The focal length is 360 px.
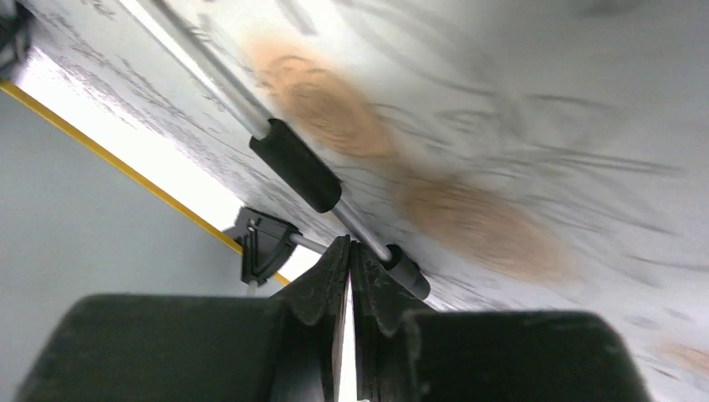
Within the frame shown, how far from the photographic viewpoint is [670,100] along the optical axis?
31mm

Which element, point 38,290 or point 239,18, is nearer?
point 239,18

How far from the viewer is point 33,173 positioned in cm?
31.7

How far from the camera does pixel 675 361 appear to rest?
7.8 centimetres

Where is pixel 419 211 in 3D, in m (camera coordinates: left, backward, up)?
(-0.015, -0.085, -0.002)

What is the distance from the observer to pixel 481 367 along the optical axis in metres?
0.03

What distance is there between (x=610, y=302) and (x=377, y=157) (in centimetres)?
5.4

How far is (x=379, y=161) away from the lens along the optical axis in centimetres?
7.3

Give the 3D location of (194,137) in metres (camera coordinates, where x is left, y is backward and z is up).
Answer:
(0.071, -0.157, 0.029)

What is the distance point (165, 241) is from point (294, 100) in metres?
0.37

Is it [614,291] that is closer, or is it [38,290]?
[614,291]

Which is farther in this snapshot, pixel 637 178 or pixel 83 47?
pixel 83 47

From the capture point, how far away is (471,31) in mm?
36

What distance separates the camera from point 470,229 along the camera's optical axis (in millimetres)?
77

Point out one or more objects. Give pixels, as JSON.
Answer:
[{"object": "wire stand", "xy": [295, 165]}]

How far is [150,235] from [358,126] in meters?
0.38

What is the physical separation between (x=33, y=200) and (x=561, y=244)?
415mm

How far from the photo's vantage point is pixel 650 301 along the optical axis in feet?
0.20
